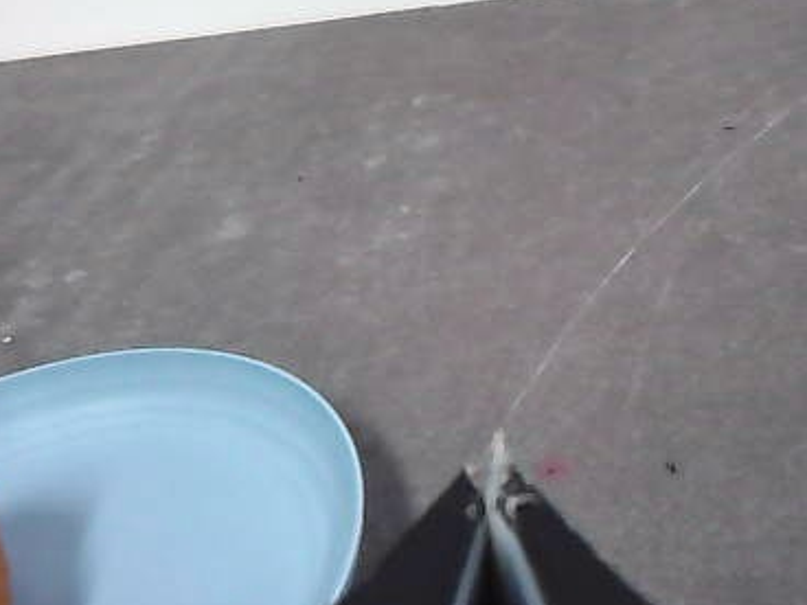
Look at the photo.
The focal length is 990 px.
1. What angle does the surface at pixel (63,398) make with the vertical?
Approx. 41°
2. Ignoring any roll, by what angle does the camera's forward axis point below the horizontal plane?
Approx. 32°
